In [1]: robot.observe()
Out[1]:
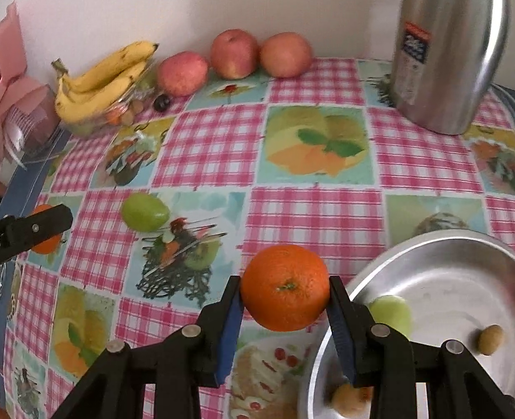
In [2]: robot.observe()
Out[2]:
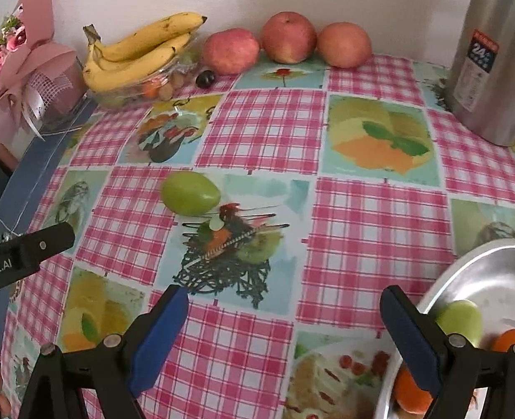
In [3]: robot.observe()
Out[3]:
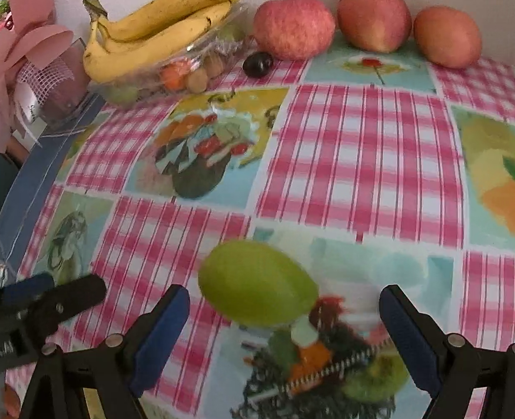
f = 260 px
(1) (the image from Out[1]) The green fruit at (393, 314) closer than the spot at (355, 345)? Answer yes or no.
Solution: No.
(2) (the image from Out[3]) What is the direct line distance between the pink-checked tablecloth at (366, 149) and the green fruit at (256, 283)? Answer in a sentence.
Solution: I'd say 107 mm.
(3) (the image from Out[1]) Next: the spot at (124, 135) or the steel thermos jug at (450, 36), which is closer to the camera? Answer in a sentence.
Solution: The steel thermos jug at (450, 36) is nearer the lens.
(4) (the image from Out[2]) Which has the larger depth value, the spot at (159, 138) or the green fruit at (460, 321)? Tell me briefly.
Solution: the spot at (159, 138)
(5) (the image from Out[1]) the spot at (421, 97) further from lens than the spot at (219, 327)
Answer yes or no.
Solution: Yes.
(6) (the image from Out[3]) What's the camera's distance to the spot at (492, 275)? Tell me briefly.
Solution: Estimated at 89 mm.
